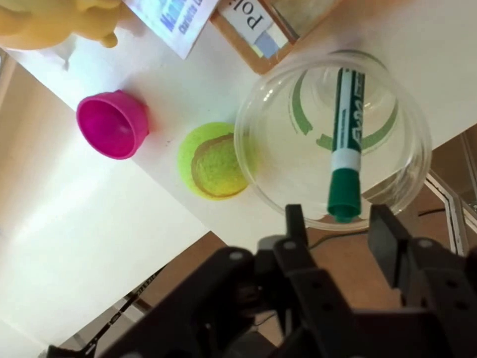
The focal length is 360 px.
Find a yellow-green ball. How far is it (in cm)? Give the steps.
Location: (211, 174)
Endpoints: (201, 126), (218, 199)
Apparent span = √((218 − 201)² + (199 − 126)²) = 75 px
Actual span ≈ 5.7 cm
Depth = focal length × actual span / apparent span = 360 × 5.7 / 75 = 27.4 cm
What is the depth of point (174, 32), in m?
0.227
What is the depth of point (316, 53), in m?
0.248
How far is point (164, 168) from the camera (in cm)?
35.7
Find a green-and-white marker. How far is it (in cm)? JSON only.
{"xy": [343, 202], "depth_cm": 17.4}
